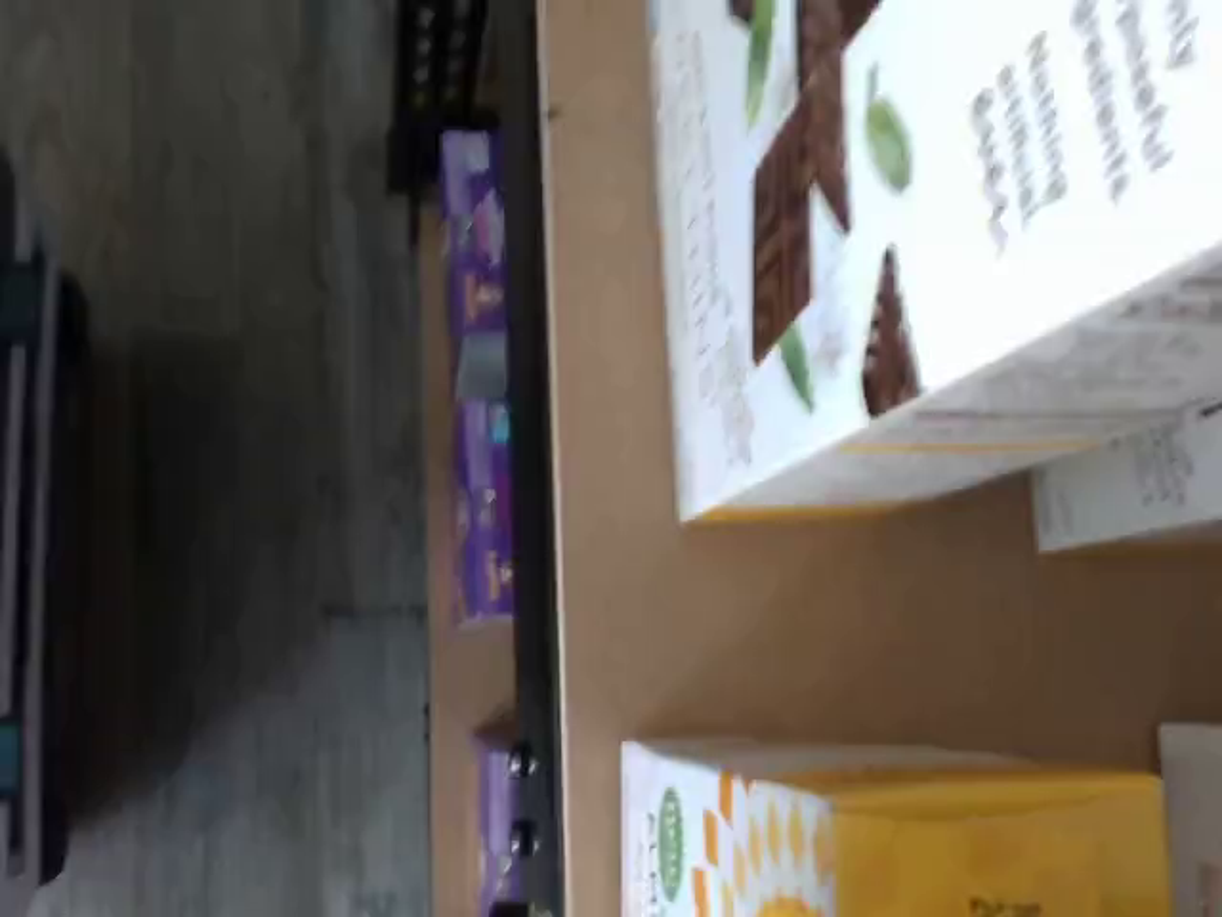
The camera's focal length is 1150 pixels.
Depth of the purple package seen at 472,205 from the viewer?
about 74.8 centimeters
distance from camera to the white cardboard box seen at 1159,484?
about 24.6 centimeters
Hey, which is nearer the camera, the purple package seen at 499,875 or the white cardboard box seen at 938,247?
the white cardboard box
